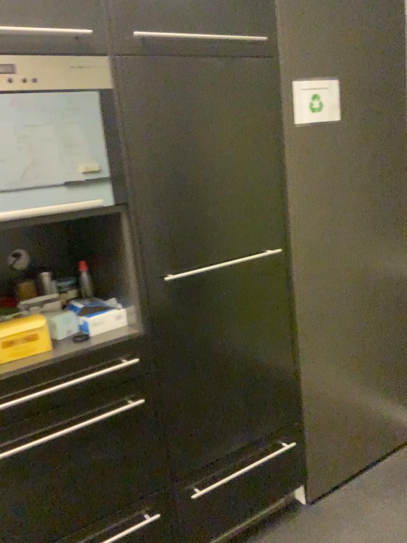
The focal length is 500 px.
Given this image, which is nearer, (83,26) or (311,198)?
(83,26)

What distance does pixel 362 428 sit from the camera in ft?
6.93

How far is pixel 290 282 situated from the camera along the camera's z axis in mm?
1766

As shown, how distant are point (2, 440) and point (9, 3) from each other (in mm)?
1060

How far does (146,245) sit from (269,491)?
106 cm

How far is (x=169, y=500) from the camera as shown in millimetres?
1587

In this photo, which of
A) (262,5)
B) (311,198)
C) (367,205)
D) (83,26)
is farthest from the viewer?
(367,205)

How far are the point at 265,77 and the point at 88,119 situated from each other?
0.62 metres

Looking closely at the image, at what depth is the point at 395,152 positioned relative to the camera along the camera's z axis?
195 cm

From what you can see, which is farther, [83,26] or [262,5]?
[262,5]

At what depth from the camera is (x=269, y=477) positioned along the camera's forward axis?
1.84 meters

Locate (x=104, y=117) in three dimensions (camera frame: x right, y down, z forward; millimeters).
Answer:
(-259, -404, 1298)

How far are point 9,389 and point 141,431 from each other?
427mm

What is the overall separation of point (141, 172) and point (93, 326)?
1.51ft

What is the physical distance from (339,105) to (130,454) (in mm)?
1367

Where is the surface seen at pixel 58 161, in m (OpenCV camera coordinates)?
(-0.37, -0.28, 1.26)

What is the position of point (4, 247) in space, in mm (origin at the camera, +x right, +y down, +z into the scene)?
(-698, -84, 1744)

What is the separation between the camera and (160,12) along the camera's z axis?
134 centimetres

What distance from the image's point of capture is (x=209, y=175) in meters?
1.51

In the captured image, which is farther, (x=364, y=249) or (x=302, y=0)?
(x=364, y=249)

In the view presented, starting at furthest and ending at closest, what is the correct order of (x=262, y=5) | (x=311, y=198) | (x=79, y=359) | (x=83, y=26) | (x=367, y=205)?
(x=367, y=205) → (x=311, y=198) → (x=262, y=5) → (x=79, y=359) → (x=83, y=26)

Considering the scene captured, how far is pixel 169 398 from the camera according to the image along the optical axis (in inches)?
60.7

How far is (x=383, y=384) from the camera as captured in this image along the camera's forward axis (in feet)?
7.07
